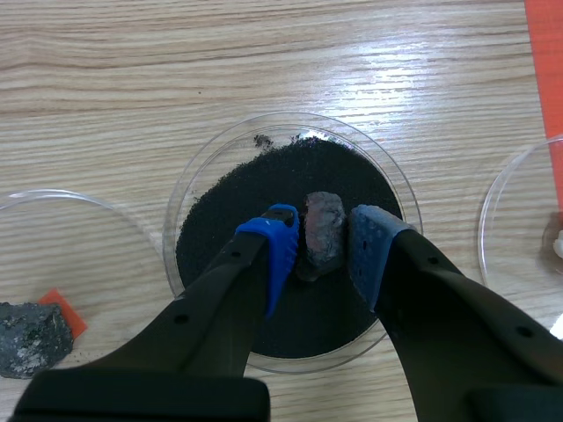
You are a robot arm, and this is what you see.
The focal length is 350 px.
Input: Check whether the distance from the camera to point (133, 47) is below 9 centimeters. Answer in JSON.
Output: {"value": false}
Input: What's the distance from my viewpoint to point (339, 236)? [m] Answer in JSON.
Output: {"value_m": 0.137}
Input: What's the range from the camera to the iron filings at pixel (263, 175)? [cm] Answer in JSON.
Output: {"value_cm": 13.2}
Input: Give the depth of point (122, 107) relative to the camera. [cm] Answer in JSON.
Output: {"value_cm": 13.4}
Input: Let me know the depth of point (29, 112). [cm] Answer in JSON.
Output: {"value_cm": 13.1}
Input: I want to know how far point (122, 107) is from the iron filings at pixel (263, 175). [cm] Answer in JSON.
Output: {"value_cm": 6.1}
